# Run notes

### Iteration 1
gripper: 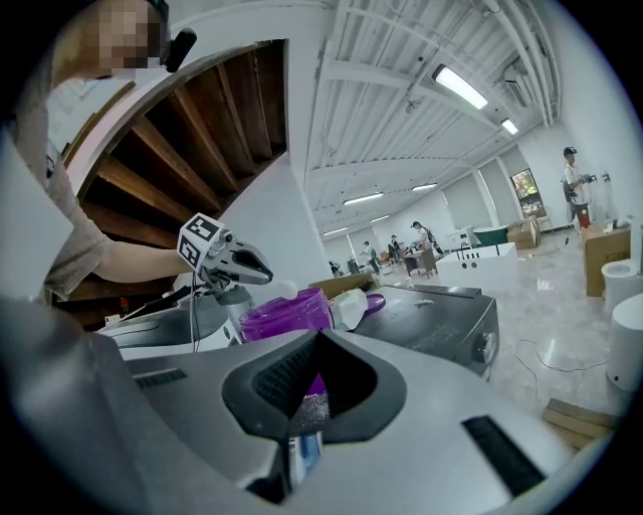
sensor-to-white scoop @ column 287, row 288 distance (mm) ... 297
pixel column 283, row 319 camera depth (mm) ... 203

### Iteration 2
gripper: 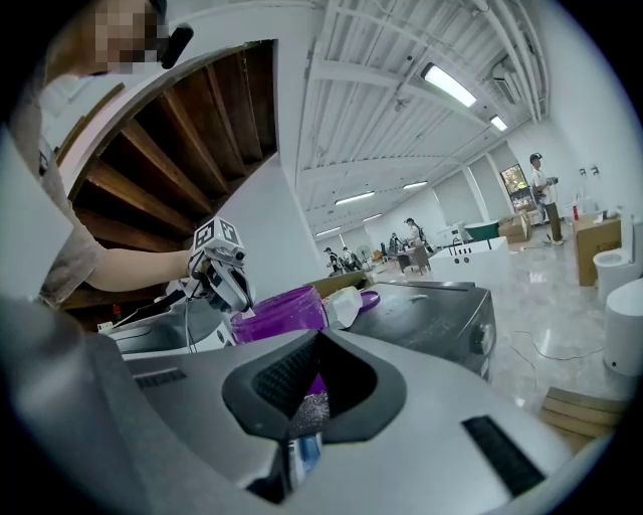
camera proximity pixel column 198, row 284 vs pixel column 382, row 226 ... pixel column 198, row 284
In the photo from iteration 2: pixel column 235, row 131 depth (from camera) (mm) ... 1030
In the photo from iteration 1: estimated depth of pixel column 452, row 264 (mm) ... 2326
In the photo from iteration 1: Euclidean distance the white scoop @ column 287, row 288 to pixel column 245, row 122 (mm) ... 1516
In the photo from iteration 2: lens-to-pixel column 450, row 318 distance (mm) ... 239
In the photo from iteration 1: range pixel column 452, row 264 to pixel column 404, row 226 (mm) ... 2199
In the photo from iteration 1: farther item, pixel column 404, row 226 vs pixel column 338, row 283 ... pixel column 404, row 226
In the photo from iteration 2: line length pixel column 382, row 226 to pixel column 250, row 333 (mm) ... 4840
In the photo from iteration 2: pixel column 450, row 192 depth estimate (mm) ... 3621
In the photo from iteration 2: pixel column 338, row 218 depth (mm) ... 4138
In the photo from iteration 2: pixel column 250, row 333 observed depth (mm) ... 191
